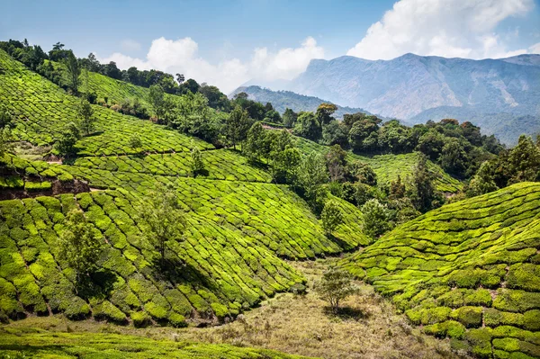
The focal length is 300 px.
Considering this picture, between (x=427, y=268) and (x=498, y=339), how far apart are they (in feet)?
70.1

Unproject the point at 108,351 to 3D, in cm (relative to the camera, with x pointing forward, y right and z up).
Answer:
(2305, -1260, -1341)

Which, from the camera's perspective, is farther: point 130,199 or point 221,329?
point 130,199

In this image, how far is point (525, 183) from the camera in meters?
60.2

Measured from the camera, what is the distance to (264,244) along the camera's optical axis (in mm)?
69562

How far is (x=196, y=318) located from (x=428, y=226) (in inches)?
1995

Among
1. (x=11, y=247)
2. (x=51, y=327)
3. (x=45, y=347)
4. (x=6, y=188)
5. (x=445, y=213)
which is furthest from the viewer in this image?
(x=445, y=213)

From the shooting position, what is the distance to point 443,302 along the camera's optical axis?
39.7 m

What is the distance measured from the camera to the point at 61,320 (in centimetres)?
3288

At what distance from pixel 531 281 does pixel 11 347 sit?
2028 inches

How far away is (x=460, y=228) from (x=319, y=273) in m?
29.7

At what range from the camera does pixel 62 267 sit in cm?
3828

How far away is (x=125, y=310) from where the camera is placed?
36312 mm

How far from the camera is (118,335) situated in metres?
31.0

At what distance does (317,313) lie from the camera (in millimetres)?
45531

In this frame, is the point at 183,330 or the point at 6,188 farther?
the point at 6,188

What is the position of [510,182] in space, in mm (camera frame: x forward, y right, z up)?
(78250, 63772, -715)

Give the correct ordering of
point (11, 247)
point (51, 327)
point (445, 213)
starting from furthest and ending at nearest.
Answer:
point (445, 213) → point (11, 247) → point (51, 327)

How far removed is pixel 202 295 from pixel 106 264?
1391cm

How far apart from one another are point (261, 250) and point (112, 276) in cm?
3134

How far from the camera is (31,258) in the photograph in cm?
3750

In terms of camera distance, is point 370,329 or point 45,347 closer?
point 45,347

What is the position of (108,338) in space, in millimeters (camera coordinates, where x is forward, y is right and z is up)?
(27953, -15287, -15074)
